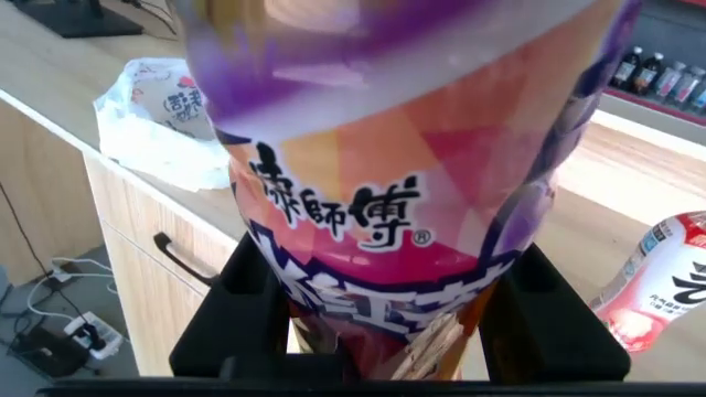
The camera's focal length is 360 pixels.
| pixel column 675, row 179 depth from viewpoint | 21 inches |
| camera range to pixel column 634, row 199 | 22 inches |
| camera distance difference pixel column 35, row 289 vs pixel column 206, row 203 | 33 inches |
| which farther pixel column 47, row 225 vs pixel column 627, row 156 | pixel column 47, row 225 |
